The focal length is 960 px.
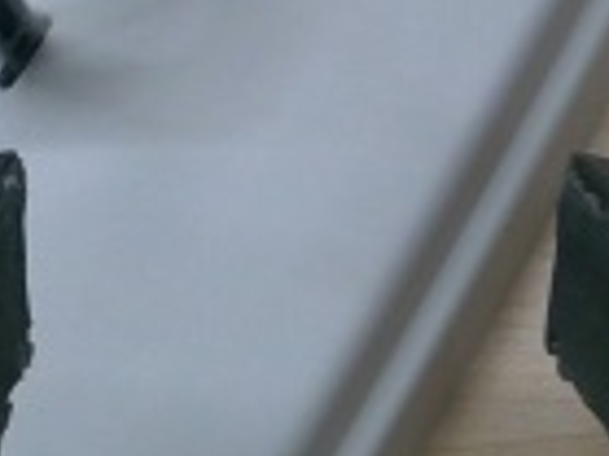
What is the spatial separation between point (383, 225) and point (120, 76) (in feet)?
0.181

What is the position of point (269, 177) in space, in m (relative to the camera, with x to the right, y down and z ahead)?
(-0.006, -0.008, 0.145)

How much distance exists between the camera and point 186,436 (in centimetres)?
13.6

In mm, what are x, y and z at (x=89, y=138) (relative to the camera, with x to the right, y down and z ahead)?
(-37, -15, 159)

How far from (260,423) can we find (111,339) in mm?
27

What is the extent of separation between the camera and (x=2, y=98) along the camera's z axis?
169 mm

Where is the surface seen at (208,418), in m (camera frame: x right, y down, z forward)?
(-0.014, 0.027, 0.136)

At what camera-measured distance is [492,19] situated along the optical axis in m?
0.143

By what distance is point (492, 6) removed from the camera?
143 millimetres

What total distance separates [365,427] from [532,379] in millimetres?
29

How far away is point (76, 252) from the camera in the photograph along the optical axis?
15.2cm

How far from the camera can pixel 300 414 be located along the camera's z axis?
5.23 inches

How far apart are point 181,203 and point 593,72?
0.067 meters

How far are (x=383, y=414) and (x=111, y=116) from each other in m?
0.066

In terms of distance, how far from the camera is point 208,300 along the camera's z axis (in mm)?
142

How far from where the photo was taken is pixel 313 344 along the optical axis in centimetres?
13.5

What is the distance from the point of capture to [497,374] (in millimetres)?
152

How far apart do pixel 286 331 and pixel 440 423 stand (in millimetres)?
32
